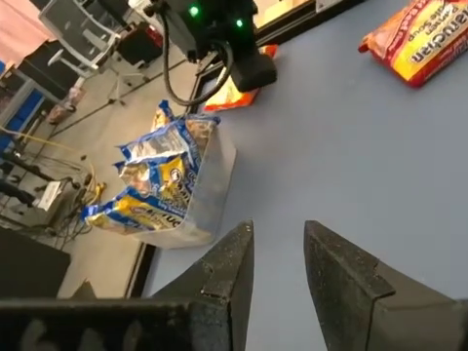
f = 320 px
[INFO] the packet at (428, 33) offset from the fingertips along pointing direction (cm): 29.2
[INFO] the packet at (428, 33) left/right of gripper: right
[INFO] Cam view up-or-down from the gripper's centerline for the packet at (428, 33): up
